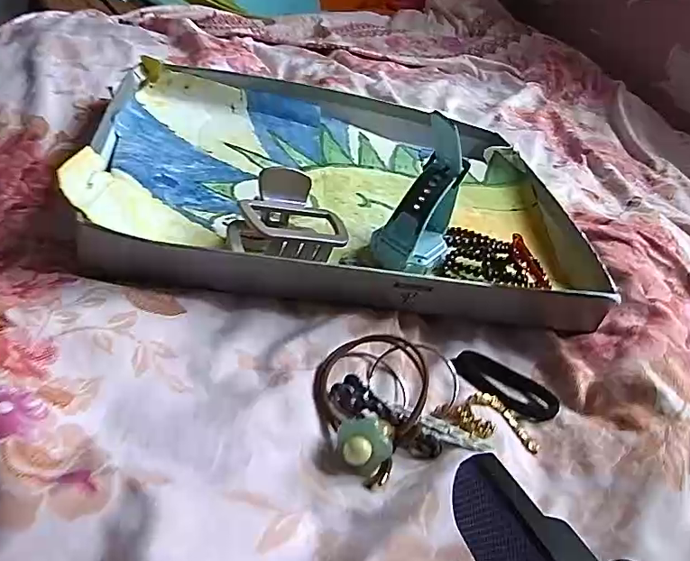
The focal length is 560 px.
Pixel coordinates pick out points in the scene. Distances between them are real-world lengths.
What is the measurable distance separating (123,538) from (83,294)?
13.4 centimetres

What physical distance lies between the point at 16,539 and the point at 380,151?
1.347 feet

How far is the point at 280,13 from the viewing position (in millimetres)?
1535

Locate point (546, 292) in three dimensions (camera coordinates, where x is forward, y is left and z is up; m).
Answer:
(0.318, -0.121, -0.006)

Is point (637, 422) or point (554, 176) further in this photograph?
point (554, 176)

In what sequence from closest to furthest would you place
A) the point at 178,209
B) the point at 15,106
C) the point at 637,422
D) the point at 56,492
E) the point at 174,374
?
the point at 56,492 → the point at 174,374 → the point at 637,422 → the point at 178,209 → the point at 15,106

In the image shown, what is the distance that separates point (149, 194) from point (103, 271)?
0.249 feet

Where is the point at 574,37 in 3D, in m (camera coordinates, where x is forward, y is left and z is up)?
(1.526, -0.755, 0.748)

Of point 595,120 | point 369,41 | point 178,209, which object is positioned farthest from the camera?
point 369,41

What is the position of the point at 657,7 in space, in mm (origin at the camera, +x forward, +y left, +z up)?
(1189, -879, 713)

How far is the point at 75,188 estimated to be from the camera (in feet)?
0.855

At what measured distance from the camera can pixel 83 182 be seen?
0.271 meters

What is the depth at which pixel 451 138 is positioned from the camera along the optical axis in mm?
300

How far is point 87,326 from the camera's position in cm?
22.7

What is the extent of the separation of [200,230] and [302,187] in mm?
66

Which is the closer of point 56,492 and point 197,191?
point 56,492

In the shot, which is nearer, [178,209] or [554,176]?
[178,209]

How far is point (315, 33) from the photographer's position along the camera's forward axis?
1346 millimetres

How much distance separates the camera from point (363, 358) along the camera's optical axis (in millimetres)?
276

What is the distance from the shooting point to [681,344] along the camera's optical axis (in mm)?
327

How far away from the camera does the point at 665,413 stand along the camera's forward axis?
0.262m

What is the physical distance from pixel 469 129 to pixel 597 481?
0.369 meters

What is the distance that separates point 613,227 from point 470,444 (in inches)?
12.36
